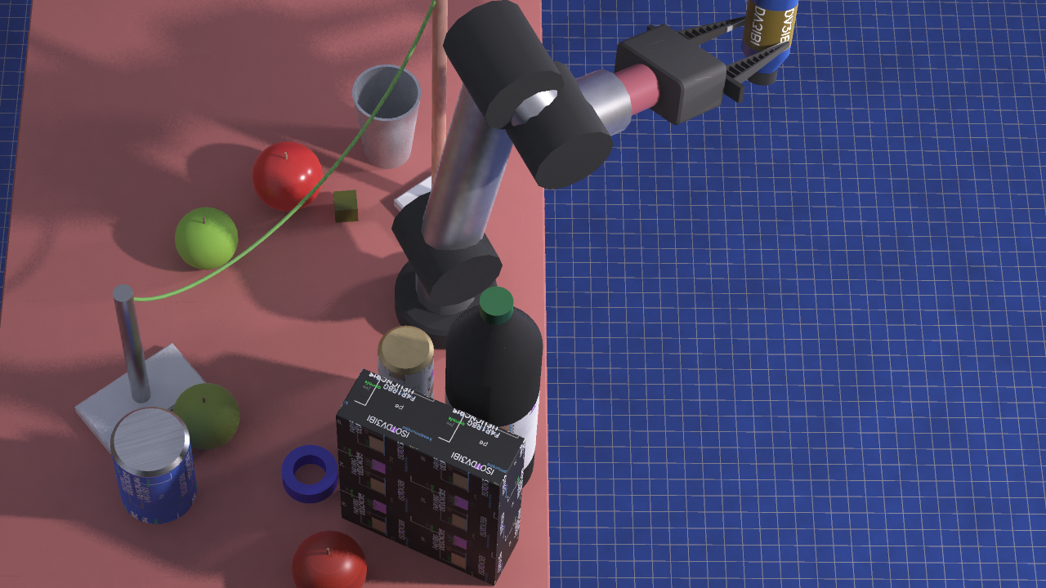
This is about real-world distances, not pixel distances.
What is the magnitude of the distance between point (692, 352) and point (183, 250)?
1.019 metres

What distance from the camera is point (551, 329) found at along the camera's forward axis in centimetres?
362.7

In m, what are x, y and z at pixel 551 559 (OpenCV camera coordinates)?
(0.035, 0.332, 3.460)

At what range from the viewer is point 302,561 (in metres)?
2.587

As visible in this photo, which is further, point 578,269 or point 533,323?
point 578,269

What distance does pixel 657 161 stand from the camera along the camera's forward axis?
3765mm

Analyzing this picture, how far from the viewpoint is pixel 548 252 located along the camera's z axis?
3.686 meters

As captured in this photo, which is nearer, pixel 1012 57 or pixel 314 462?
pixel 314 462

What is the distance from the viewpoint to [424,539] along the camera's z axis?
2627mm

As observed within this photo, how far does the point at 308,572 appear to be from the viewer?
8.468 feet

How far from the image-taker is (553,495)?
3.505m

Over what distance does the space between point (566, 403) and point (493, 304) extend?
114.2cm

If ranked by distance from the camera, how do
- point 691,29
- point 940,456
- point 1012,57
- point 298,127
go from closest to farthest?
point 691,29 < point 298,127 < point 940,456 < point 1012,57

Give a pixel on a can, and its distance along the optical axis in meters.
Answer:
[154,465], 2.574 meters

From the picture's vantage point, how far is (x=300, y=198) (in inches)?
110.52

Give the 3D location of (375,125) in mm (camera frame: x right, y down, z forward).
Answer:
(-149, -170, 2795)

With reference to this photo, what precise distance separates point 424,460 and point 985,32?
167.2 cm

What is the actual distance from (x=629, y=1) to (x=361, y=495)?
4.776 feet
